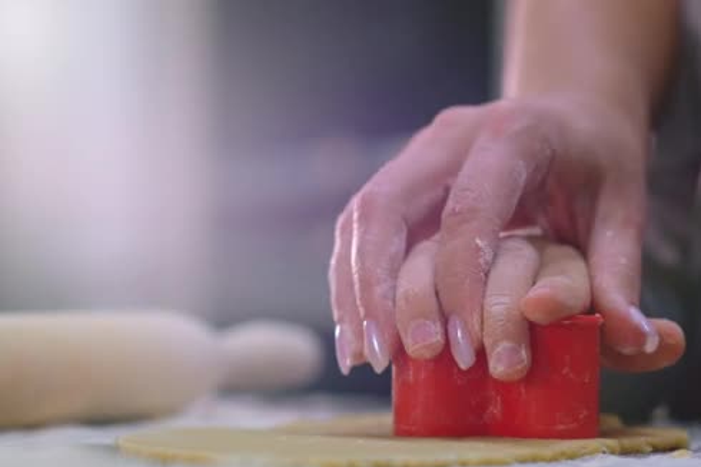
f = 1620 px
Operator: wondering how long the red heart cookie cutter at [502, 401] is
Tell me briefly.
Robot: 0.072 meters or so.
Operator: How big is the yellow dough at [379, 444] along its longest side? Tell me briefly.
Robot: About 0.186 meters, I think.
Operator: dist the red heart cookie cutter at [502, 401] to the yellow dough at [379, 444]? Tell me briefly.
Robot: Around 0.051 meters.
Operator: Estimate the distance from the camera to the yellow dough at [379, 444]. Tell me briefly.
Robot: Maybe 0.538 meters.
